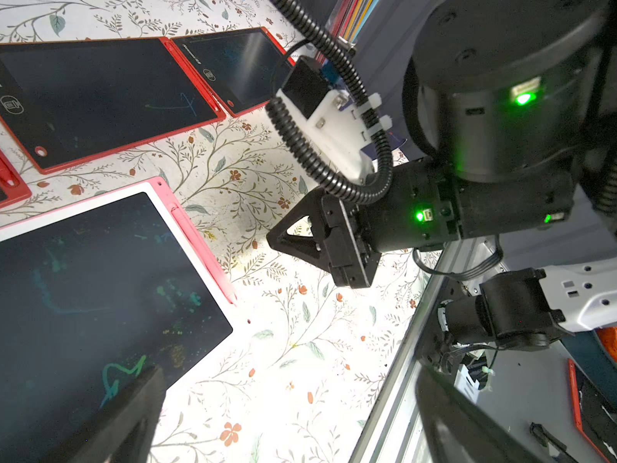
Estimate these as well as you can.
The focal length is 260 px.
The along-axis distance from the fingertips to the writing tablet seen at [84, 100] works out to 9.6 in.
According to the wrist camera, the writing tablet seen at [84, 100] sits relative to the claw's center line at 3.1 in up.
With the gripper as reference, the stylus seen at [9, 179] sits to the left.
To be in line with the writing tablet seen at [84, 100], the fingertips should slide 8.5 in to the left.
Per the wrist feed, pointing the jaws at the stylus seen at [9, 179] needs a move up.
The along-axis distance from the fingertips to the stylus seen at [9, 179] works out to 6.0 in.
